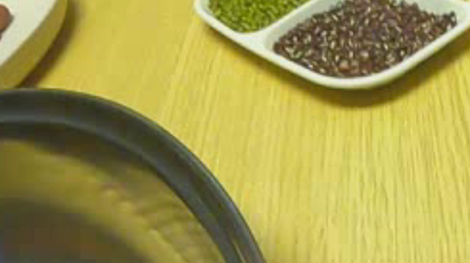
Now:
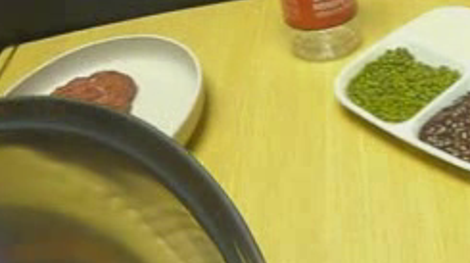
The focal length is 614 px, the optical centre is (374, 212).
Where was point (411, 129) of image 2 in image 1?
[266, 39]
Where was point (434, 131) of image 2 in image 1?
[296, 41]
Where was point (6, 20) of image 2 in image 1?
out of view
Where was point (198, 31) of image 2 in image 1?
out of view
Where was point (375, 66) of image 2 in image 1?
out of view
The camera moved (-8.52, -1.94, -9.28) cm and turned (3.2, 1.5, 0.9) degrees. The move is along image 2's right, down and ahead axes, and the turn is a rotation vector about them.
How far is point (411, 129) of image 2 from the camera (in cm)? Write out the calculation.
In image 1: (266, 39)
Lens distortion: too large to triangulate
Estimated depth ≈ 38.4 cm
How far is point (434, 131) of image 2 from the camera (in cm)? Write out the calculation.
In image 1: (296, 41)
Lens distortion: too large to triangulate
Estimated depth ≈ 38.5 cm
